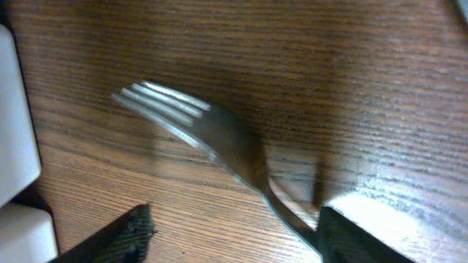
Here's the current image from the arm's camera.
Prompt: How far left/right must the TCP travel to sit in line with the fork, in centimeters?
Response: 1.1 cm to the left or so.

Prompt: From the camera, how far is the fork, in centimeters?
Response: Its depth is about 10.0 cm.

